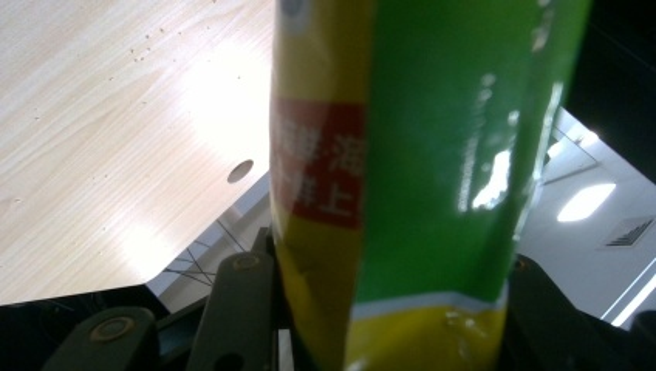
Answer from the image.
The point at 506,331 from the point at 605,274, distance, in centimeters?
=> approx 290.3 cm
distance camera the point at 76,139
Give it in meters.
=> Roughly 0.254 m from the viewpoint.
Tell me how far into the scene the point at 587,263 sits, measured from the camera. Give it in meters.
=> Roughly 2.368 m from the viewpoint.
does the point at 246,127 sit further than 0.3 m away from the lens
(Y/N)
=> Y
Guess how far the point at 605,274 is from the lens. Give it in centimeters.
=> 223.7 cm, roughly.
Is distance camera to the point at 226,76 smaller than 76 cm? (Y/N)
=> Y
